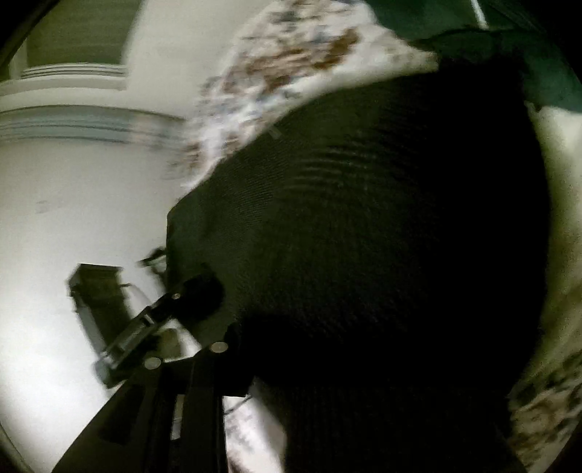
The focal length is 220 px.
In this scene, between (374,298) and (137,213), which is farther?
(137,213)

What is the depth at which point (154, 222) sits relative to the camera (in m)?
1.571

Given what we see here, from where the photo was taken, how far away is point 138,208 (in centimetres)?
148.7

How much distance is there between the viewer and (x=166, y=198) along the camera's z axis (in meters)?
1.675

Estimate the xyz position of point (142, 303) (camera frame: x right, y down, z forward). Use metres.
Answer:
(-1.202, 0.477, 1.465)

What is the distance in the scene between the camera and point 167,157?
169.3 cm

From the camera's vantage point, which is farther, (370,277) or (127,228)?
(127,228)

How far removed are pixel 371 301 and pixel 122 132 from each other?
223.3cm

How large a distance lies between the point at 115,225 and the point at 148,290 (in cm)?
55.9

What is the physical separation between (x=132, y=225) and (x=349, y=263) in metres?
1.852

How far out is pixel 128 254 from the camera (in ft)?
4.521

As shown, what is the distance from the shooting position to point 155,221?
1.577 m

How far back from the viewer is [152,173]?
1601 millimetres

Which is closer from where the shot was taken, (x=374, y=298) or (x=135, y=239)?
(x=374, y=298)

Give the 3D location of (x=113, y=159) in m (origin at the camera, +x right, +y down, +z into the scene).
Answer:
(-1.497, -0.671, 1.350)

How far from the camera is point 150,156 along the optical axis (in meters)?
1.590

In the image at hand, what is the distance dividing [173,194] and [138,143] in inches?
23.25
